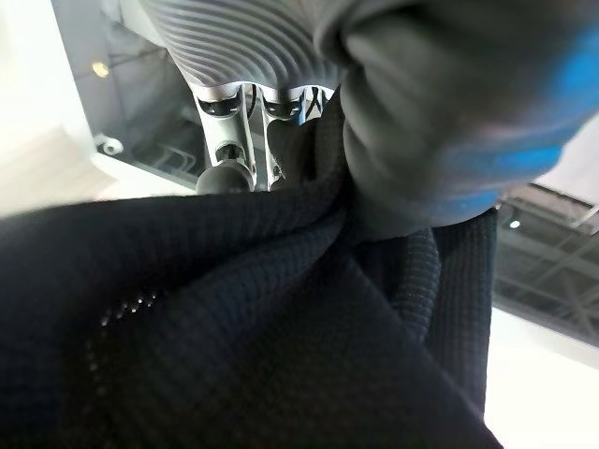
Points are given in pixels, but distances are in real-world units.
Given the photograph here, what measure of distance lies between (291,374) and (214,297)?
0.079 feet

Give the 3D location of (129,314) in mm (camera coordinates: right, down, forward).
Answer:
(-39, 16, 63)

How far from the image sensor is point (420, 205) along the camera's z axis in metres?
0.072

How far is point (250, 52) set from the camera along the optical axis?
3.21 inches

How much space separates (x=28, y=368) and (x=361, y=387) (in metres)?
0.058

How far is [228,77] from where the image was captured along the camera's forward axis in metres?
0.093

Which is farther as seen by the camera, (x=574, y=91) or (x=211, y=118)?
(x=211, y=118)

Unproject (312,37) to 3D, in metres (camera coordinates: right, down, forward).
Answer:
(0.000, -0.051, 0.074)

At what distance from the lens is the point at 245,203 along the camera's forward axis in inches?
2.70

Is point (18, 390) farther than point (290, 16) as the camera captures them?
No

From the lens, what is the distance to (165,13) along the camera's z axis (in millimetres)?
75

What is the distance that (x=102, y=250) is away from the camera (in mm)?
53

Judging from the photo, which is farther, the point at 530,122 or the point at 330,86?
the point at 330,86

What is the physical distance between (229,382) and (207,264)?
0.084 feet

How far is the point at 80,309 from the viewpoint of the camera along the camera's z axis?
0.053m

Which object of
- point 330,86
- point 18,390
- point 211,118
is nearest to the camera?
point 18,390

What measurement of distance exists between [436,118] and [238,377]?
2.52 inches

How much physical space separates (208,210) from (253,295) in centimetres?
2.2

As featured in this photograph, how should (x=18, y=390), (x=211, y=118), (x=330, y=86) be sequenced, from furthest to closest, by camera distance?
(x=211, y=118) > (x=330, y=86) > (x=18, y=390)

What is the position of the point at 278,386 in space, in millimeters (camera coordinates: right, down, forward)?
(-7, 32, 63)

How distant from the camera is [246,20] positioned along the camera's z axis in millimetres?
73

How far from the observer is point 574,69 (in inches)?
1.66

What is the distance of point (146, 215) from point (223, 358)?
1.30 inches
